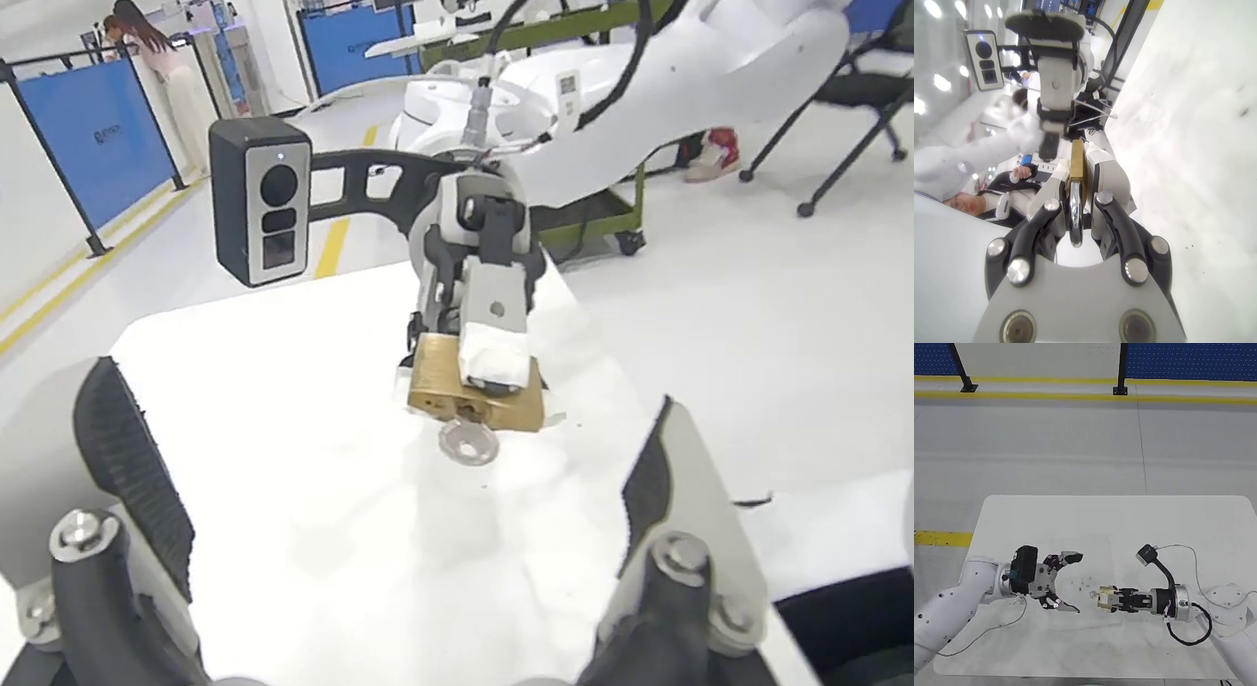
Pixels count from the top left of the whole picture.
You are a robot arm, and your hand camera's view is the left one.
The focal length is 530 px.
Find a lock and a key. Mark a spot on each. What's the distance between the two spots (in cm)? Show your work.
Lock: pixel (433, 366), depth ≈ 17.9 cm
Key: pixel (470, 446), depth ≈ 16.4 cm
Gap across the image ≈ 2.7 cm
Depth gap = 17.9 - 16.4 = 1.5 cm
Total distance = sqrt(gap across the image^2 + depth gap^2) = sqrt(2.7^2 + 1.5^2) = 3.1 cm
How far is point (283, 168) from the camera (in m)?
0.215
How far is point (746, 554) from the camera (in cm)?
8.6
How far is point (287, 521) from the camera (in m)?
0.395
